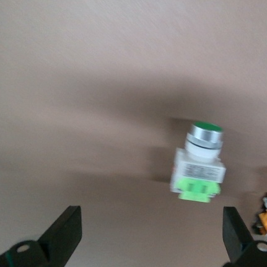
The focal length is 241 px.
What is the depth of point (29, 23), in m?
0.18
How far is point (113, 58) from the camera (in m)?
0.19
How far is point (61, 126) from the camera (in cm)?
20.7
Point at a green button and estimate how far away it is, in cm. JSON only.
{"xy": [198, 161], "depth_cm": 20.0}
